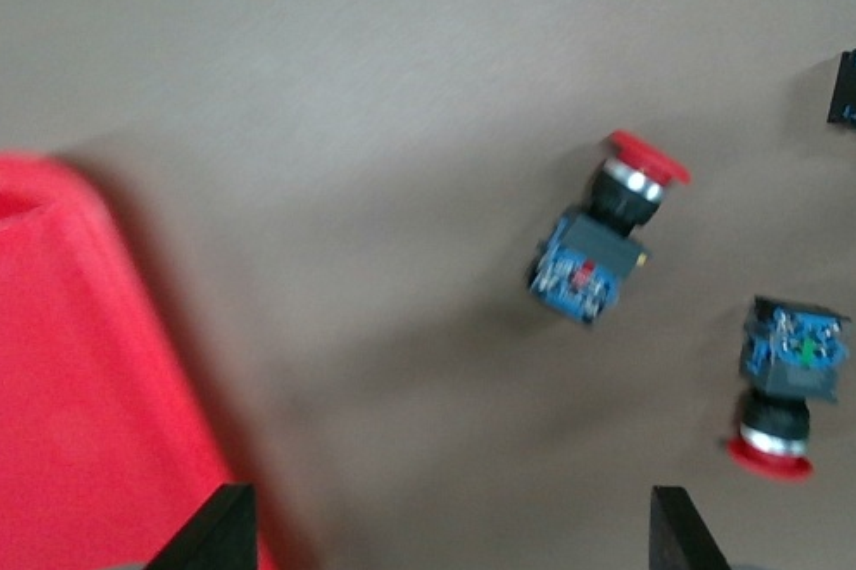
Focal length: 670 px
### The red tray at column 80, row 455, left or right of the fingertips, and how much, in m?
left by 0.180 meters

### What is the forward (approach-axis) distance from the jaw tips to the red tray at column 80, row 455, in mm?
about 134 millimeters

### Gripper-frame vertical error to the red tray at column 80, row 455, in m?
down by 0.044 meters

